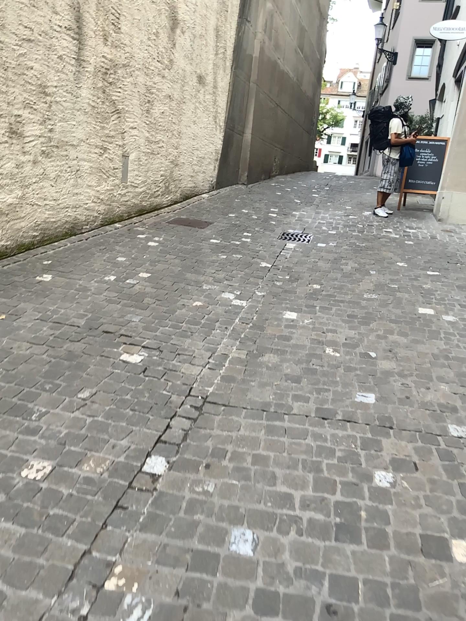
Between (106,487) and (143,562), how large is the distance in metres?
0.37

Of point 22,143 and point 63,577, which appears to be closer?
point 63,577

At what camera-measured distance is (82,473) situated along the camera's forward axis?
197 cm

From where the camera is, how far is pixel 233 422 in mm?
2395

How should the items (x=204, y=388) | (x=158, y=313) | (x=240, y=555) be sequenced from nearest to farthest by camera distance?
(x=240, y=555), (x=204, y=388), (x=158, y=313)

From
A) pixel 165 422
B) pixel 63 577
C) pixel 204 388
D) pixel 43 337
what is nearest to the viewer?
pixel 63 577

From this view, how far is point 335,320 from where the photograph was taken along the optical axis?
3.65 metres

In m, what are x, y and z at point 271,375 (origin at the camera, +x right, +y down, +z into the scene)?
(0.22, 0.40, 2.85)

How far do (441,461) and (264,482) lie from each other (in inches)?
30.6

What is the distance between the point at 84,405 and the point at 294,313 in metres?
1.80

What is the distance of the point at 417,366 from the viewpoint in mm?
3031

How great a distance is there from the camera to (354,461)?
7.05ft

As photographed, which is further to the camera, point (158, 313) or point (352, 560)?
point (158, 313)

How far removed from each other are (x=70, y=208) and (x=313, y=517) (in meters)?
3.90

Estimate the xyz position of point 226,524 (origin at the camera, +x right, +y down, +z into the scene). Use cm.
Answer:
(-2, 76, 178)

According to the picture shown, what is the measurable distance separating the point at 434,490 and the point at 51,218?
3.84 metres

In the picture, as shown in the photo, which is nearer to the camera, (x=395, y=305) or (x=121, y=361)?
(x=121, y=361)

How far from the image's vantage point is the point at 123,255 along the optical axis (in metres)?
4.67

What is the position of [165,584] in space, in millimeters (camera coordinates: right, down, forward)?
(-200, 839, 1548)

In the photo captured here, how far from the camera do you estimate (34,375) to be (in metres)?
2.58

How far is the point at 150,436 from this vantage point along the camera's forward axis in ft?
7.32

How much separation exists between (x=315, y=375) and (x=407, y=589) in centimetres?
138

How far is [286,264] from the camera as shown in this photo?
4.89m
